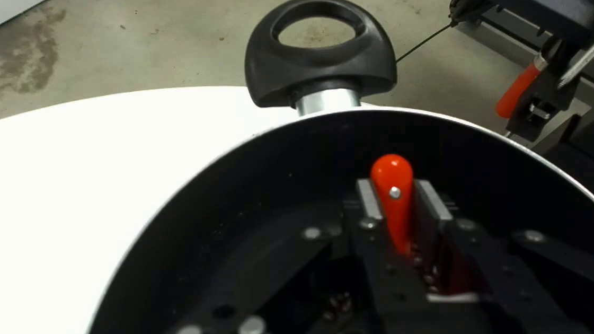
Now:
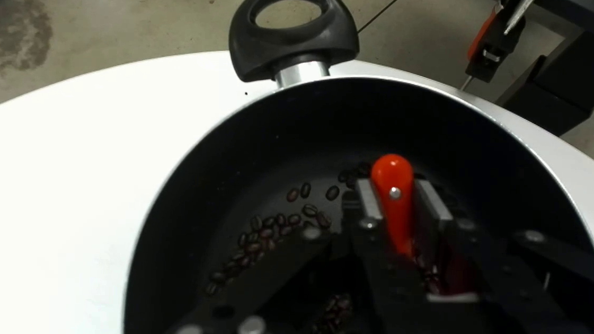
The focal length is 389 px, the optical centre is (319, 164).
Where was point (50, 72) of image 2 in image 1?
[50, 97]
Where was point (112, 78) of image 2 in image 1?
[103, 108]
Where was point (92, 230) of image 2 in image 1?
[54, 289]
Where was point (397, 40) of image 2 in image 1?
[405, 88]
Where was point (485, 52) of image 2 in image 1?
[532, 107]
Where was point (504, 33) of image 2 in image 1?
[557, 87]
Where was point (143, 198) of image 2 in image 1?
[122, 251]
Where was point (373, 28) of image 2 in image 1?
hidden
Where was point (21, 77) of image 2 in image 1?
[19, 100]
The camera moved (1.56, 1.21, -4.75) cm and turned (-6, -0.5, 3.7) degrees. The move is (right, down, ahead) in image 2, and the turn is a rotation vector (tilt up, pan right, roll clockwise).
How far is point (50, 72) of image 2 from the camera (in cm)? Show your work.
In image 1: (50, 97)
Lens distortion: small
Without the rotation = (50, 97) rotated by (6, 0.5, -3.7) degrees = (44, 73)
Shift in x = 44 − 50 = -6 px, too small to triangulate
Depth by eye ≈ 115.8 cm
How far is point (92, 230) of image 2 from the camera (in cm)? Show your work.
In image 1: (54, 289)
Lens distortion: small
Without the rotation = (54, 289) rotated by (6, 0.5, -3.7) degrees = (74, 261)
Shift in y = 261 − 230 = 31 px
Pixels from centre = 261 − 164 = 97 px
Depth = (focal length × move down − pixels from centre × move ahead) ÷ shift = (389 × 1.21 − 97 × (-4.75)) ÷ 31 = (470.69 − (-460.75)) ÷ 31 = 931.44 ÷ 31 = 30.0 cm
